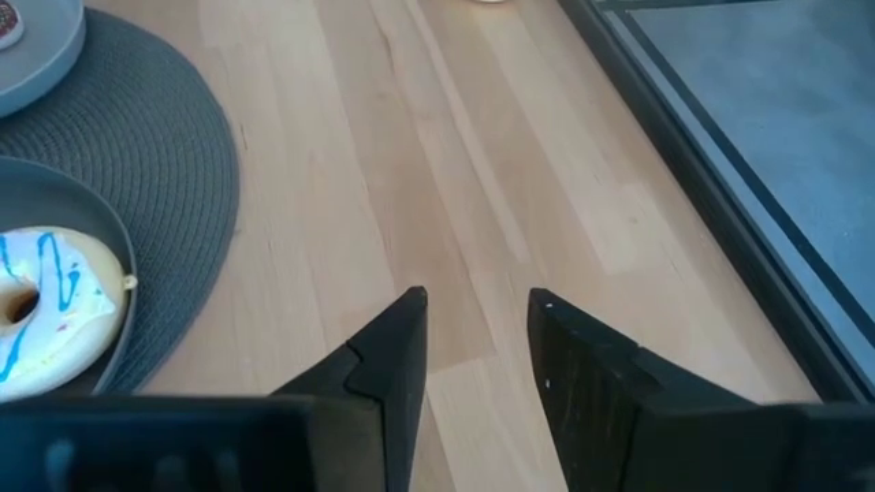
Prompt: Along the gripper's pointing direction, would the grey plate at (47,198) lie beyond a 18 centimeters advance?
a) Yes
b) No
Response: b

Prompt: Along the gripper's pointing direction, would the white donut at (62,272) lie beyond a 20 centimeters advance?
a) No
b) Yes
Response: a

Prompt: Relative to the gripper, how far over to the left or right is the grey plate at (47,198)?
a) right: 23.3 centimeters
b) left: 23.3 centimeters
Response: b

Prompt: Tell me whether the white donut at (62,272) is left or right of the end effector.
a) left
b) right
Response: a

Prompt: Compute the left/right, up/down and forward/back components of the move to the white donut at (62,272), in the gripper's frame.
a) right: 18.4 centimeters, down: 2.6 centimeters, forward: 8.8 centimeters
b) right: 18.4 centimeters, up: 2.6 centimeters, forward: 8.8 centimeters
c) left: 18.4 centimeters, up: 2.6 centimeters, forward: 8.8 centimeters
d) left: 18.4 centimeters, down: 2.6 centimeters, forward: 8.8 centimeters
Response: d

